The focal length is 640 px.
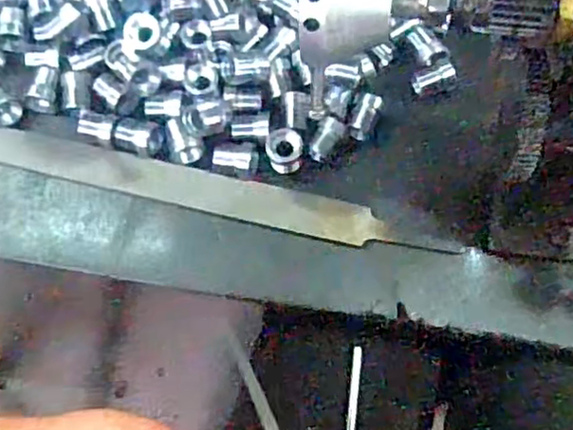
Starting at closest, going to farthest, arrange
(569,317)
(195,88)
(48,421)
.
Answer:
(48,421), (569,317), (195,88)

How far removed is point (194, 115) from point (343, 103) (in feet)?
0.286

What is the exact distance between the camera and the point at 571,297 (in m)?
0.350

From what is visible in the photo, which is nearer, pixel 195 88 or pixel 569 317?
pixel 569 317

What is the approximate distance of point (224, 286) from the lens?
36.7 cm

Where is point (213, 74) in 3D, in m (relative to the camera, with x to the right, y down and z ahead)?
(-0.043, -0.084, 0.384)

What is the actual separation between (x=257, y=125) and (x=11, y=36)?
0.170 m

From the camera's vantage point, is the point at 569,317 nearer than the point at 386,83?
Yes

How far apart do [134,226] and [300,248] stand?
9.8cm

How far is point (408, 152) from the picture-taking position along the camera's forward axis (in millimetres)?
378

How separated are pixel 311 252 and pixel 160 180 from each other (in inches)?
3.86

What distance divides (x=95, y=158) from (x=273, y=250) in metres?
0.120

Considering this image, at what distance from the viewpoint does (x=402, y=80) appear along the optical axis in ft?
1.253

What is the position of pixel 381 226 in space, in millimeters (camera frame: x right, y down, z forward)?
(53, 7, 359)

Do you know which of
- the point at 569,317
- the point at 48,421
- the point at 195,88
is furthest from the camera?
the point at 195,88

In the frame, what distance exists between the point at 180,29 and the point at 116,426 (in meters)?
0.241

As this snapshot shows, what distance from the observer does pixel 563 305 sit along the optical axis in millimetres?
349

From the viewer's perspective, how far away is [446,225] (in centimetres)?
36.1

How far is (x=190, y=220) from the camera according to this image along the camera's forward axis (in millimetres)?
378

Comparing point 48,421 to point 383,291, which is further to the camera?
point 383,291

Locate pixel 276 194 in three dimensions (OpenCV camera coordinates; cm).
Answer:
(-0.6, -1.2, 37.3)

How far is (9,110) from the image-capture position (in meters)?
0.397

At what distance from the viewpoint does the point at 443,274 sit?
35.6cm
